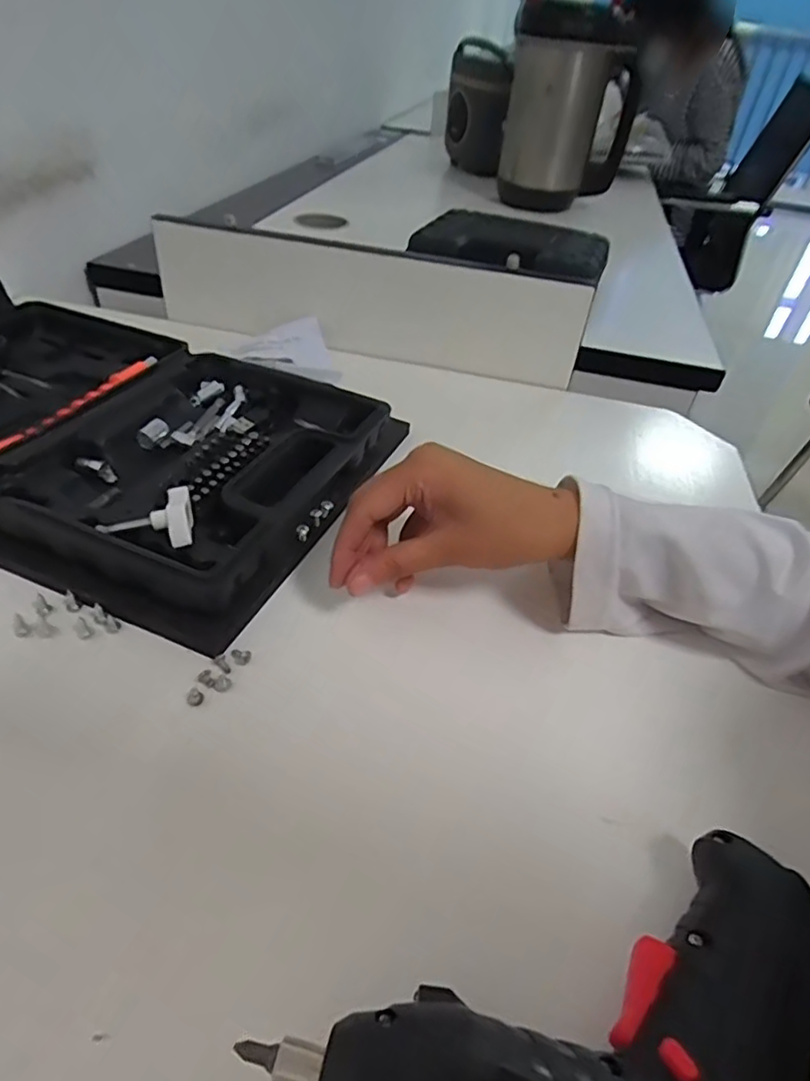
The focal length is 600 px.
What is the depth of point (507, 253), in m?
0.685
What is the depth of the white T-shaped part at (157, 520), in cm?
31.6
